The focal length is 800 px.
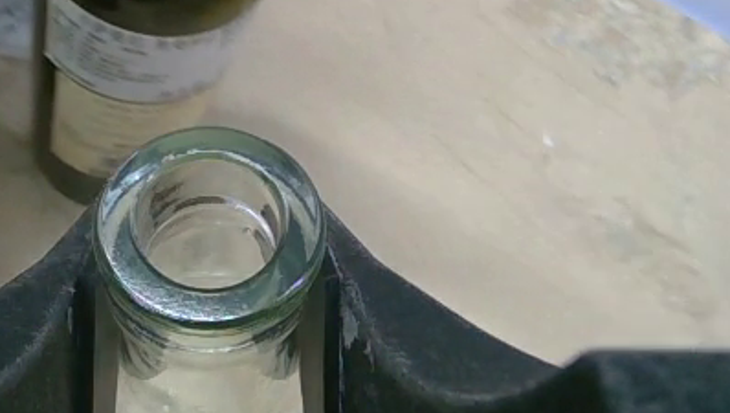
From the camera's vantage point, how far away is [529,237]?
453mm

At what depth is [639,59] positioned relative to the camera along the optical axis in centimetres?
52.4

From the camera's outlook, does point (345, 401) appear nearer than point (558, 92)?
Yes

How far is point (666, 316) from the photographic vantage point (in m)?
0.470

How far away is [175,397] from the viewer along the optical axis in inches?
5.22

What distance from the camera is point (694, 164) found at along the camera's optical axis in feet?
1.679

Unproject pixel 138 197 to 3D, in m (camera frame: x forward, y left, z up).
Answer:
(0.118, 0.034, 0.001)

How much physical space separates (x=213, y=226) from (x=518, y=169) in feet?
1.166

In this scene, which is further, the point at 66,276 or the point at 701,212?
the point at 701,212

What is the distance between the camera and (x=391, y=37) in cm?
46.1

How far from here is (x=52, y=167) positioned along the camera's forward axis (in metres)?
0.330

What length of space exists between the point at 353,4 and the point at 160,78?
0.238 m

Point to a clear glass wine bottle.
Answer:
[211,223]

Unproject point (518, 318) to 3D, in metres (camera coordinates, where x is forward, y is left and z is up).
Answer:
(0.435, -0.076, -0.056)

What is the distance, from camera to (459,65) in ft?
1.550

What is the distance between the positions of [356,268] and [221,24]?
0.135m

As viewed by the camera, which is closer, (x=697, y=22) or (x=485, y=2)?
(x=485, y=2)

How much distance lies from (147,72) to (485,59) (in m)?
0.283
